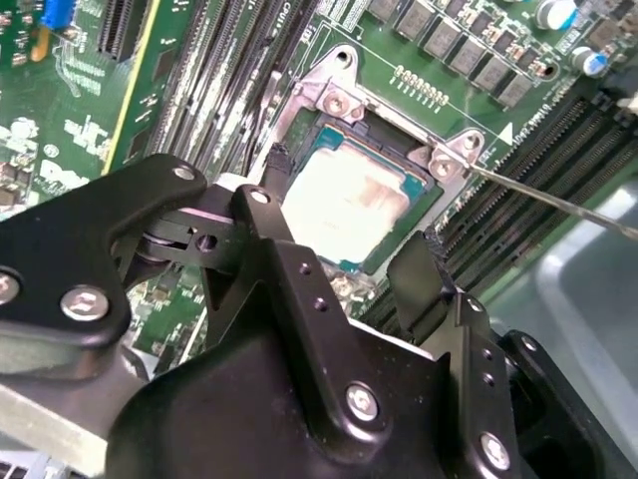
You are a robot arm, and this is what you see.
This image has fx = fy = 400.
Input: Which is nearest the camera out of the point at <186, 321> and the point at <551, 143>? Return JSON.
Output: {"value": "point at <551, 143>"}
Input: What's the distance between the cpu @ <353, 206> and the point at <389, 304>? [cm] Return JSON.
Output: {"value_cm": 6.2}
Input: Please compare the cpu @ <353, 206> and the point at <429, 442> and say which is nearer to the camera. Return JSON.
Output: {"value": "point at <429, 442>"}
